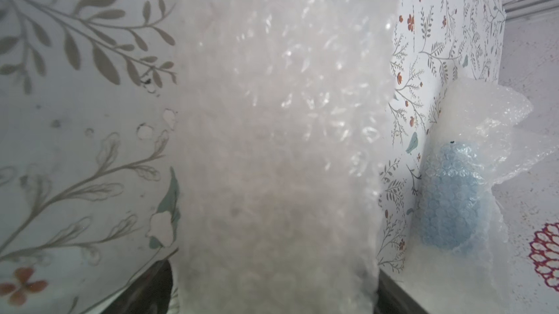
how far is the small light blue vase at x=448, y=203 away from the gripper tips
A: 25.8 centimetres
B: 77.0 centimetres
C: 44.6 centimetres
-> A
